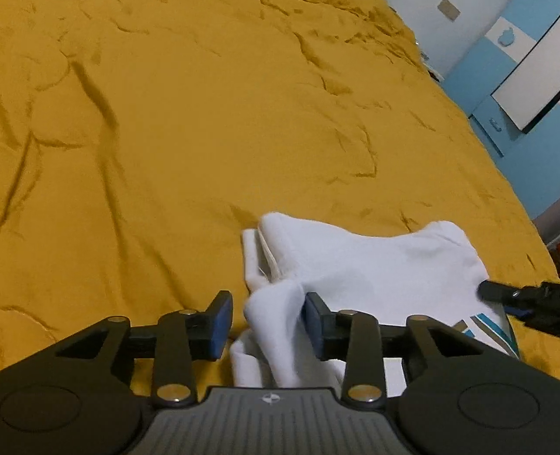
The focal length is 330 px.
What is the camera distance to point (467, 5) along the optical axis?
56.80 inches

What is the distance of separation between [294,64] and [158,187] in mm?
318

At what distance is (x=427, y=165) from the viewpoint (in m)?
0.42

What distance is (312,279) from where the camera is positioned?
166 mm

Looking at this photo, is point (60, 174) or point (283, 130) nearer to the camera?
point (60, 174)

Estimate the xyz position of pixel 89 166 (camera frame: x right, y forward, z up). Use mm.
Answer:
(-116, 171, 37)

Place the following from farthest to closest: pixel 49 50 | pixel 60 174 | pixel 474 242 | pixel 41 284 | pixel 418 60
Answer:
pixel 418 60
pixel 474 242
pixel 49 50
pixel 60 174
pixel 41 284

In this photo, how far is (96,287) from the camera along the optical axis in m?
0.14

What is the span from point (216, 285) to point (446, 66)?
235.2 cm

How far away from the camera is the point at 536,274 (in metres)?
0.43

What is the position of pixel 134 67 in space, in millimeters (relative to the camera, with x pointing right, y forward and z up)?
(-128, 242, 142)

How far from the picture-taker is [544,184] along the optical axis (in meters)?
1.24

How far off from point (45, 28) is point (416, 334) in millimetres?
381

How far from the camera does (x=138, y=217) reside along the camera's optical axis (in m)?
0.17

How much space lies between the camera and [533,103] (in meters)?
1.28

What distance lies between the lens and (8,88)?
15.8 centimetres

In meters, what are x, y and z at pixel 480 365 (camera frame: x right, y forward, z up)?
(0.049, 0.063, -0.034)

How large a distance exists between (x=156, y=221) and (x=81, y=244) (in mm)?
45

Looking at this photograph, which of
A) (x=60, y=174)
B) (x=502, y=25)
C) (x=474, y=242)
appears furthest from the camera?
(x=502, y=25)

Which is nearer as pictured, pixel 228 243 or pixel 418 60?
pixel 228 243

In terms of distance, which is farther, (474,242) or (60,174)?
(474,242)

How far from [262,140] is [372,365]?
0.22 metres

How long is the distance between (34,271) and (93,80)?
16.4cm
